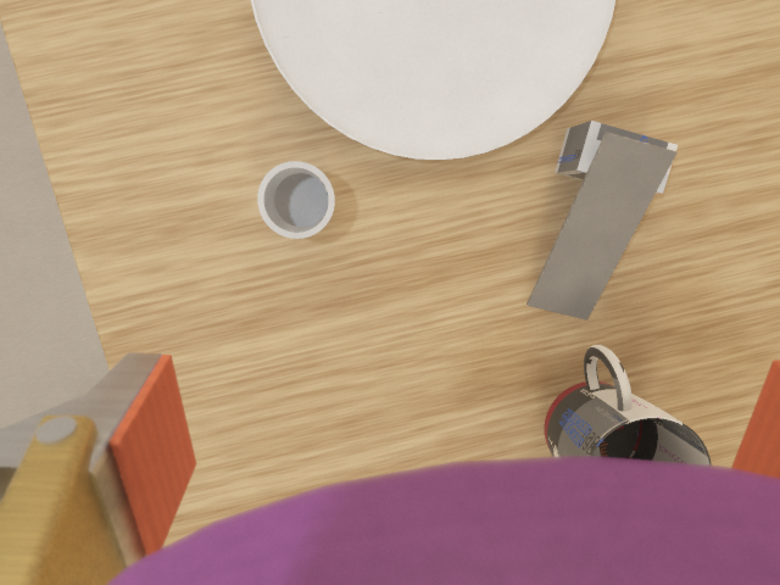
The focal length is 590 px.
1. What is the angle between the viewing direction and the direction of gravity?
10 degrees.
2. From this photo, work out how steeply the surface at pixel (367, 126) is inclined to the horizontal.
21 degrees.
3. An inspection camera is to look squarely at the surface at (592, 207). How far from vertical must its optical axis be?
24 degrees.
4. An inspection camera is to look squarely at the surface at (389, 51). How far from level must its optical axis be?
90 degrees.
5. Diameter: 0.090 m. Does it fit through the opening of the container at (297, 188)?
Nope.
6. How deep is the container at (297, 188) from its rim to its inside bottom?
0.044 m.
